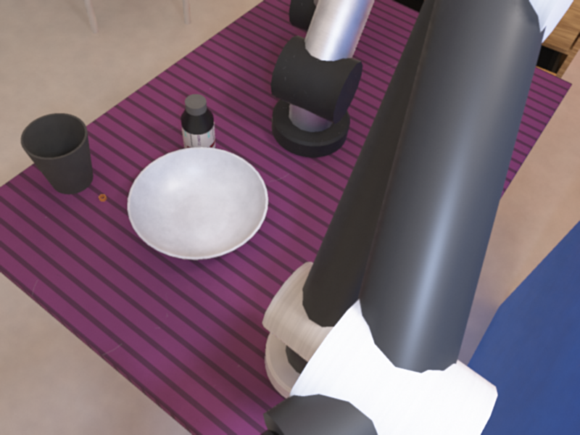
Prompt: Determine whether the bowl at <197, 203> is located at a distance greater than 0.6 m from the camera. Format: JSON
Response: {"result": true}

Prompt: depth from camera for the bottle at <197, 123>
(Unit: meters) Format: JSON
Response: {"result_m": 0.753}

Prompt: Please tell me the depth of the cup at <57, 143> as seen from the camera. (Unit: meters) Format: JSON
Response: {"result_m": 0.761}

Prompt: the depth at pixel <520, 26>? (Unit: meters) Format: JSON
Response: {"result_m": 0.284}

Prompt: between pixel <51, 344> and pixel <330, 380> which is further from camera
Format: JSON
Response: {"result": "pixel <51, 344>"}

